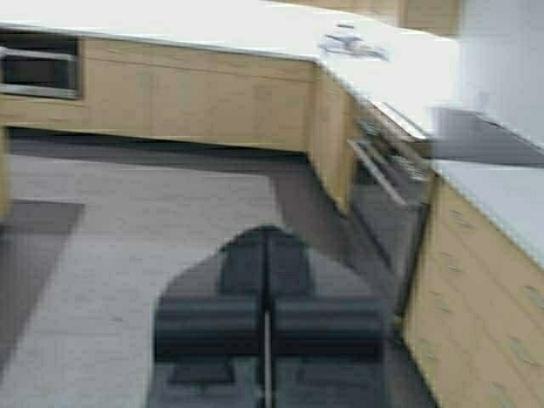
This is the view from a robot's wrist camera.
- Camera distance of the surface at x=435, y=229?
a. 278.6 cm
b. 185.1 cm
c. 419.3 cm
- b. 185.1 cm
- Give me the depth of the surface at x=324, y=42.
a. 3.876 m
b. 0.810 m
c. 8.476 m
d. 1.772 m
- a. 3.876 m
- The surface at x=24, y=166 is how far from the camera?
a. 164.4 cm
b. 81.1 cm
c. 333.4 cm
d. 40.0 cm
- c. 333.4 cm
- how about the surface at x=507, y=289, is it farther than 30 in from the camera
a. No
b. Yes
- b. Yes
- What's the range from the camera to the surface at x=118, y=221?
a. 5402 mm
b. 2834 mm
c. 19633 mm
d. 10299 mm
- b. 2834 mm
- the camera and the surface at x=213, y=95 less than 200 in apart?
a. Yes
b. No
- a. Yes
